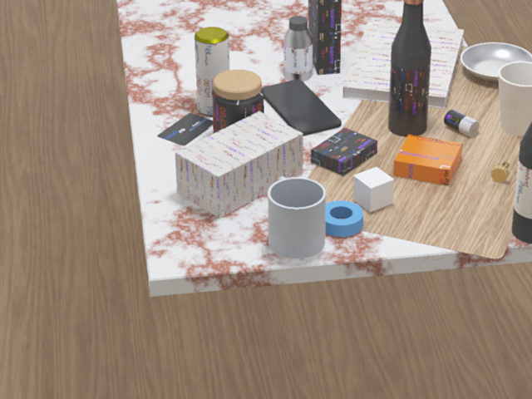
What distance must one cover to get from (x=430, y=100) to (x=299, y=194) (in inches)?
15.61

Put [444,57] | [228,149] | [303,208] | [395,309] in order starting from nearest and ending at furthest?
[303,208] → [228,149] → [444,57] → [395,309]

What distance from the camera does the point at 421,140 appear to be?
82.73 inches

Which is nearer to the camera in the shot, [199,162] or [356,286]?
[199,162]

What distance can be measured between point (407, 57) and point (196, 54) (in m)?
0.325

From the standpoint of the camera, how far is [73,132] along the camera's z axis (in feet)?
11.947

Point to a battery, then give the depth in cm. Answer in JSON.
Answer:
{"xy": [461, 123], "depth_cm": 215.5}

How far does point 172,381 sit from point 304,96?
2.660 feet

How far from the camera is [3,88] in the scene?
3841 mm

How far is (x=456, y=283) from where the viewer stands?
3083 mm

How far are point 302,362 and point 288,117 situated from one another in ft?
2.651

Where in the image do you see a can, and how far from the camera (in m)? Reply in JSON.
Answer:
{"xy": [209, 63], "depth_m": 2.167}

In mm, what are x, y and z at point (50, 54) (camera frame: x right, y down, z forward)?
(-606, -408, 4004)

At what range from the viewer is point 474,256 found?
1.921 meters

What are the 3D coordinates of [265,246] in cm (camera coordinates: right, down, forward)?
(-0.1, 6.4, 192.8)

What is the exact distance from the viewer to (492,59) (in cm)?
235.8

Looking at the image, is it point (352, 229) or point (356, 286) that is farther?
point (356, 286)

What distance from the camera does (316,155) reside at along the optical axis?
2.091m

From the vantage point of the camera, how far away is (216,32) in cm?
216.9
